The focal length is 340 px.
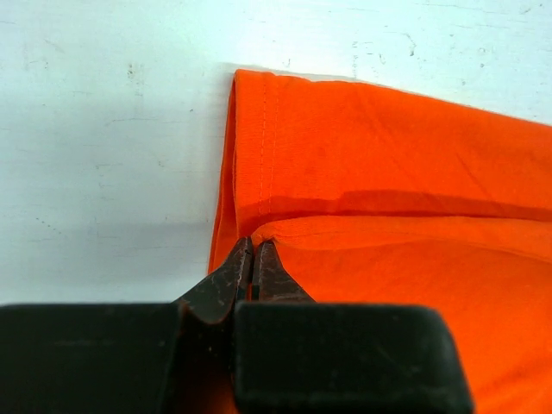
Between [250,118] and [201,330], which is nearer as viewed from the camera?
[201,330]

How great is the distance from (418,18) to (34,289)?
0.790ft

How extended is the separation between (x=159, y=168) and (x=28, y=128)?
61 mm

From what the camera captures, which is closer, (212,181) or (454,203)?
(212,181)

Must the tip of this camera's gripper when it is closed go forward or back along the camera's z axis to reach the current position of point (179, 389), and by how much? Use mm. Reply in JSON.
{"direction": "back", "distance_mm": 106}

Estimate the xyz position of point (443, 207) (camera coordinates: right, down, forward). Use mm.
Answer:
(103, -2, 199)

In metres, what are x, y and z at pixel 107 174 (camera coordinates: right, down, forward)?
(-0.079, -0.017, 0.164)

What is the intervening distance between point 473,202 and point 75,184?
22.0 centimetres

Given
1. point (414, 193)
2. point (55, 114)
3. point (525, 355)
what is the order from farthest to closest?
point (525, 355), point (414, 193), point (55, 114)

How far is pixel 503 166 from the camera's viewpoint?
198 millimetres

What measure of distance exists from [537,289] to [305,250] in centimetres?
16.3

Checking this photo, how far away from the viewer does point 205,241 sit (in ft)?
0.59

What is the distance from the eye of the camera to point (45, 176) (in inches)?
6.27

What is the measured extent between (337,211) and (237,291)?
0.11m

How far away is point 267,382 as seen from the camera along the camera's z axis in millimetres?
30

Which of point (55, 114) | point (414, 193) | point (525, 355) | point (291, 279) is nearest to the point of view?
point (291, 279)

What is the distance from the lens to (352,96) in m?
0.17

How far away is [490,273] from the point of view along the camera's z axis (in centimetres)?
21.0

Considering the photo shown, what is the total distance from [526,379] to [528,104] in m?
0.19

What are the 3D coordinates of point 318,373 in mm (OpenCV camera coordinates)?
(4, 15, 30)

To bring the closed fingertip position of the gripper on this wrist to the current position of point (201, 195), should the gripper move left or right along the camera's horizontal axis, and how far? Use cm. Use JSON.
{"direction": "left", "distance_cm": 2.9}

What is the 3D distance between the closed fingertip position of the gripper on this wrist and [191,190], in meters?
0.05

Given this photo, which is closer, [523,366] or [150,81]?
[150,81]

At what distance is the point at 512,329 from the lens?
0.734 ft

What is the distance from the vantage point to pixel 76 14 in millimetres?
148

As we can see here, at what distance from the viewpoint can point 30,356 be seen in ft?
0.10

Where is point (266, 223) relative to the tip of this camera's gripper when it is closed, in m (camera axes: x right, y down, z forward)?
(0.004, -0.010, 0.025)
